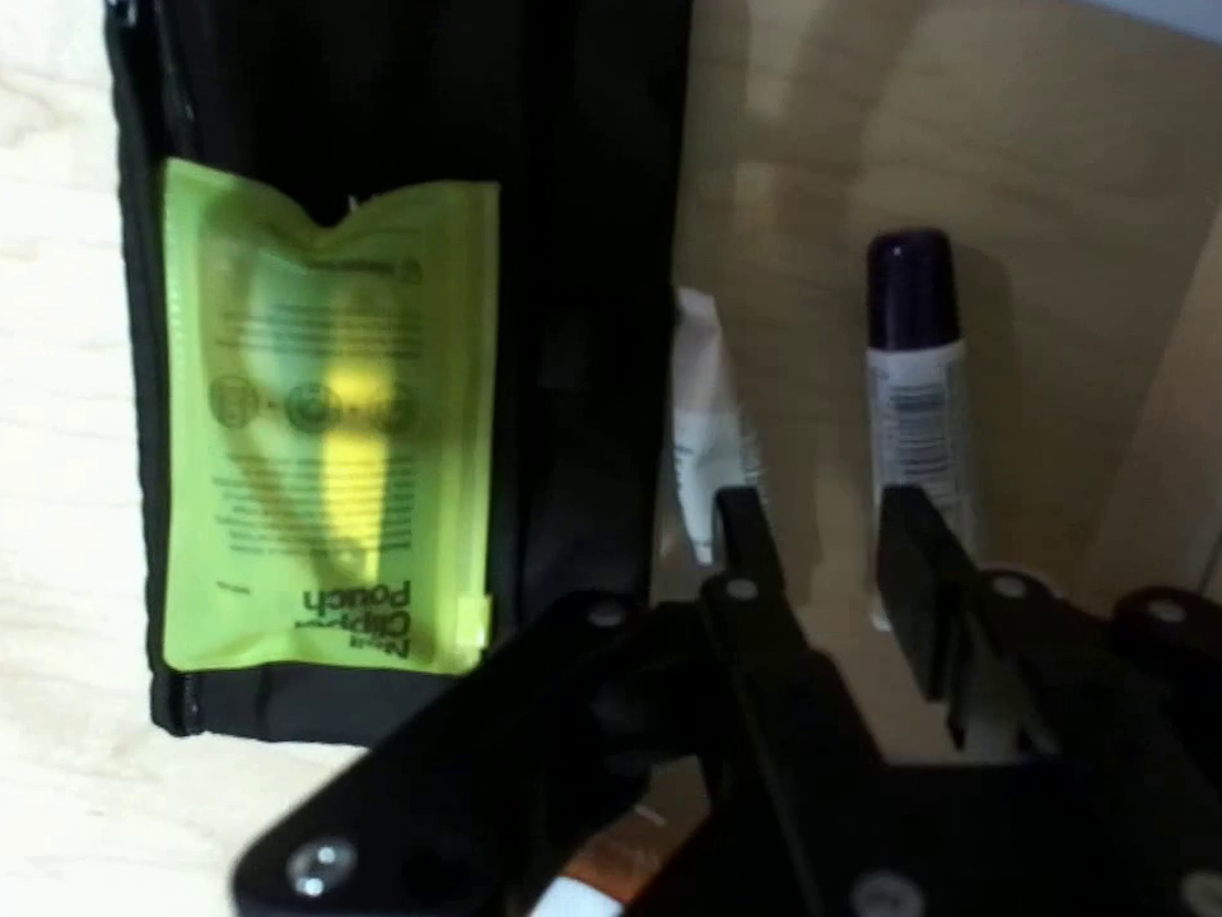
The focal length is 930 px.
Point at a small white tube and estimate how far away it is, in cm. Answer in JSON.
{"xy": [705, 408], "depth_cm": 19.5}
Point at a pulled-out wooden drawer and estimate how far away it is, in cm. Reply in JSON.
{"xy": [1220, 340], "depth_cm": 13.3}
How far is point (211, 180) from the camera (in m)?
0.166
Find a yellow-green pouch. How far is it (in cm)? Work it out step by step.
Position in the image: (331, 433)
Edges: (324, 665), (329, 227)
Size in the image = √((329 - 324)² + (665 - 227)²) = 438 px
Real size ≈ 8.4 cm
Depth = focal length · real size / size in the image = 930 · 8.4 / 438 = 17.8 cm
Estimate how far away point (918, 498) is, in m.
0.163
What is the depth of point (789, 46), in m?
0.178
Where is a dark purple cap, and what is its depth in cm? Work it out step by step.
Position in the image: (912, 294)
Edges: (908, 228), (915, 350)
Size in the image = √((915 - 908)² + (350 - 228)²) = 122 px
Real size ≈ 2.3 cm
Depth = focal length · real size / size in the image = 930 · 2.3 / 122 = 17.5 cm
